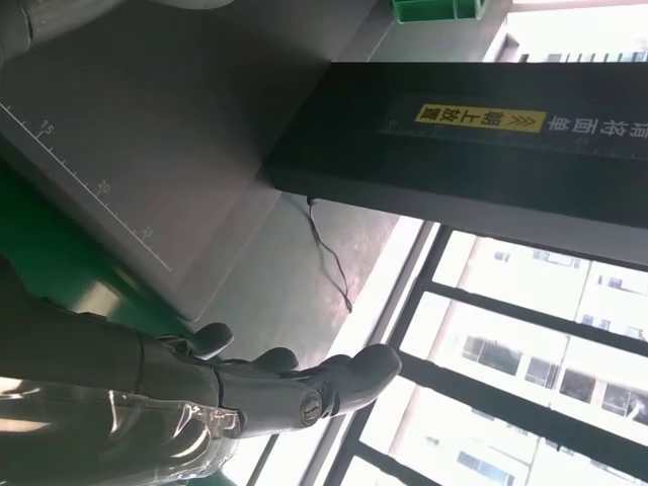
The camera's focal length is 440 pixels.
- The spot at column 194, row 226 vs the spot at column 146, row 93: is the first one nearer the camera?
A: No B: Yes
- A
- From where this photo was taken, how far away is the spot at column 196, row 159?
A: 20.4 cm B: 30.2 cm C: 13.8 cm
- B
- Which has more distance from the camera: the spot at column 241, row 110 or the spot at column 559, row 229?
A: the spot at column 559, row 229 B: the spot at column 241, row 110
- B
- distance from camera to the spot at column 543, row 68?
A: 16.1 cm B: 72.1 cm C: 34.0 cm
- C
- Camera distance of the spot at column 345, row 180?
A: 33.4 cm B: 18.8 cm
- A
